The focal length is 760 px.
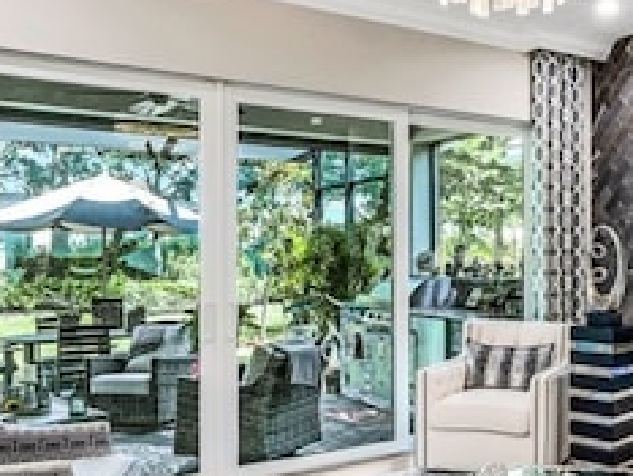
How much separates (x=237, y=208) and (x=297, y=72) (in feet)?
2.99

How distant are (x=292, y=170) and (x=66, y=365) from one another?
1681mm

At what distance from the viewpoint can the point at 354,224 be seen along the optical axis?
5.20 meters

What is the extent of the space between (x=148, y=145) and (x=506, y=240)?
103 inches

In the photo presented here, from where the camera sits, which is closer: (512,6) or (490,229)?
(512,6)

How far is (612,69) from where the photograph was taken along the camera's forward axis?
5708 mm

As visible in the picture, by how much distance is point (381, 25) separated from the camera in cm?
520

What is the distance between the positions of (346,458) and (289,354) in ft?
2.56

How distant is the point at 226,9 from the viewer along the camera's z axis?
15.8ft

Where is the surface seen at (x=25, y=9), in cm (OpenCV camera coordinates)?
(-136, -113, 447)

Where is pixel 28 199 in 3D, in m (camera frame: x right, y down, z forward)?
(-1.40, -0.18, 4.58)

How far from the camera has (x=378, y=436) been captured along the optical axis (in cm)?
522

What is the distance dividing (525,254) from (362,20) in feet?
6.99

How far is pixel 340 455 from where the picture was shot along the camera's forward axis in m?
5.05

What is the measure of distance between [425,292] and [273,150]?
1.43 metres

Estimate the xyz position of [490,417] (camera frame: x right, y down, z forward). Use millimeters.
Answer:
(1008, 1042, 4286)

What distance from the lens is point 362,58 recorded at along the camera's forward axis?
5131mm

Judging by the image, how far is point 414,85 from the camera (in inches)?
208

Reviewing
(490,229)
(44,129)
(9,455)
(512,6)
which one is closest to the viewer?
(512,6)

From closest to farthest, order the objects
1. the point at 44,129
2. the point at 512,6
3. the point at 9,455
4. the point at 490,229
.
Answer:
the point at 512,6, the point at 9,455, the point at 44,129, the point at 490,229

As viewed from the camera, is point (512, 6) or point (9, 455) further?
point (9, 455)

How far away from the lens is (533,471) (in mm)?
2909
